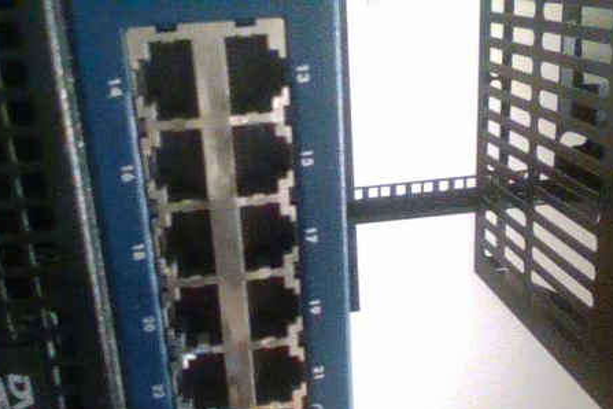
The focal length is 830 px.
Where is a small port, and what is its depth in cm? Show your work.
Location: (257, 72)
Edge pixels: (253, 36), (260, 111)
Apparent size = √((260 - 253)² + (111 - 36)²) = 75 px
Physical size ≈ 1.2 cm
Depth = focal length · physical size / apparent size = 830 · 1.2 / 75 = 13.3 cm
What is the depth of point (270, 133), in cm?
14.6
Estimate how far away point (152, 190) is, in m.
0.15
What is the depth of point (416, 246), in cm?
293.5
